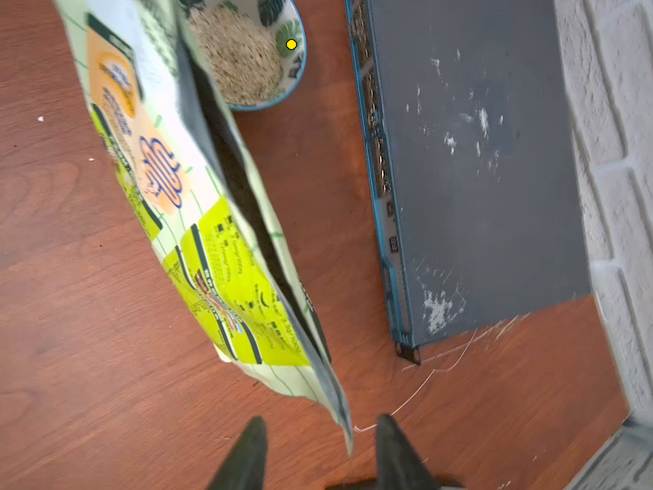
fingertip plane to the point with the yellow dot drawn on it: 26 cm
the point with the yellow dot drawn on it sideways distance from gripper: Left: 3 cm
